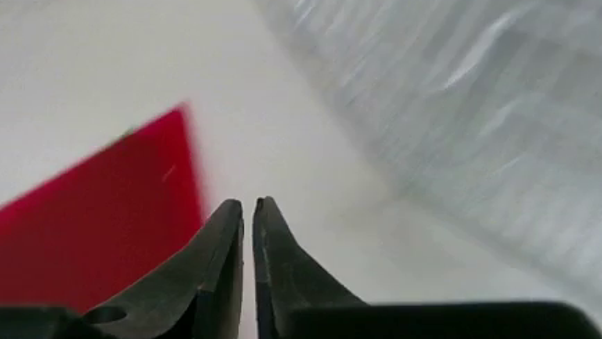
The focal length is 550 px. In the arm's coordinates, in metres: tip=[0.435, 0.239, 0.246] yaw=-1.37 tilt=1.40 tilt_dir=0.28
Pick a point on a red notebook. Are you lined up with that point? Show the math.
Red notebook: at (86, 218)
Spot straight below the gripper: (420, 332)
Error right in the picture ≈ -0.258 m
Error up in the picture ≈ 0.110 m
Picture right, in the arm's axes = (cos(yaw), sin(yaw)) = (cos(-1.37), sin(-1.37)) = (0.199, -0.980)
Picture up, in the arm's axes = (-sin(yaw), cos(yaw)) = (0.980, 0.199)
Move = error right × picture right + error up × picture up = -0.258 × (0.199, -0.980) + 0.110 × (0.980, 0.199) = (0.056, 0.275) m
Goal = tip + move = (0.435, 0.239) + (0.056, 0.275) = (0.491, 0.514) m
Length of the move = √(0.056² + 0.275²) = 0.281 m
Lined up (within 0.02 m)? 0.281 ≥ 0.02, so no
